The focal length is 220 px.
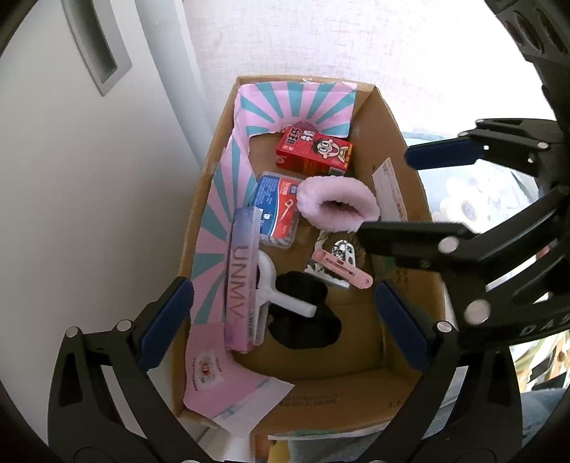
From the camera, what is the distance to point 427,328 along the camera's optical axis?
0.064 metres

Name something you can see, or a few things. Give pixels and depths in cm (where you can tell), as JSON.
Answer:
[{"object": "fluffy pink scrunchie", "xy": [338, 202]}, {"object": "cardboard box", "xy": [424, 213]}, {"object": "red milk carton", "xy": [314, 151], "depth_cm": 22.1}, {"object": "blue floss pack", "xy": [276, 208], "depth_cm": 21.0}, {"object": "pink-and-teal liner", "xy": [217, 220]}, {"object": "long pink UNMV box", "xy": [242, 281]}]

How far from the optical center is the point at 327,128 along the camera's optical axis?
245 millimetres

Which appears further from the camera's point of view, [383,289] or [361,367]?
[361,367]

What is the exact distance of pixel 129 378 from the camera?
0.130ft

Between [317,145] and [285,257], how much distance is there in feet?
0.408

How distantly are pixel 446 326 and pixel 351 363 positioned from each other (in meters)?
0.149

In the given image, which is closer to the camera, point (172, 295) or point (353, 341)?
point (172, 295)

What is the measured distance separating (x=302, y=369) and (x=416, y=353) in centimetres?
14.7

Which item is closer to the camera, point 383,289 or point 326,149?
point 383,289

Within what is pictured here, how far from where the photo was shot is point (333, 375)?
0.574 feet

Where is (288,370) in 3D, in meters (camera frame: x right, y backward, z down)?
(0.004, -0.178, 0.134)

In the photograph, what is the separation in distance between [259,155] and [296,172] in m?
0.051

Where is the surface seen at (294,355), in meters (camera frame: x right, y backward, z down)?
(0.010, -0.183, 0.118)

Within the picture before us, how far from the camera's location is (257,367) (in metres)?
0.179

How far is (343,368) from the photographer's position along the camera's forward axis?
177mm

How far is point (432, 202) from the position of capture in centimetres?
23.5

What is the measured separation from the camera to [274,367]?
0.589 ft
